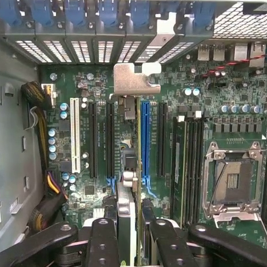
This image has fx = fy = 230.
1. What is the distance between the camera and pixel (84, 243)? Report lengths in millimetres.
95 mm
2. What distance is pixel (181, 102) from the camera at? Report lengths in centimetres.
27.7 cm
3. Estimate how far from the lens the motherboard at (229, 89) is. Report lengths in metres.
0.285 m
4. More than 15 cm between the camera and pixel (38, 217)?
yes
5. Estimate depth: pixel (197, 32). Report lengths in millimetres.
161 mm
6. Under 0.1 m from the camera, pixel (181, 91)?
no
